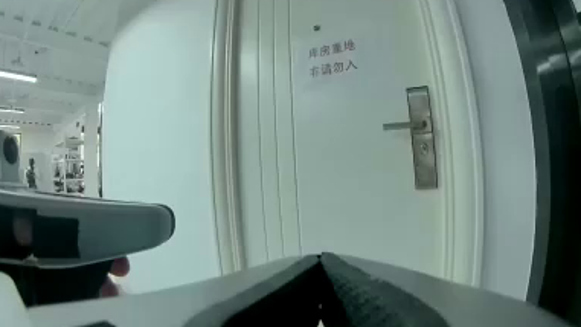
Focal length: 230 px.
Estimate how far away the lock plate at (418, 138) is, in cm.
75.1
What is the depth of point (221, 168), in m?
0.94
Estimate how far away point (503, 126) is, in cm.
58.4
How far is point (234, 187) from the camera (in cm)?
93.4
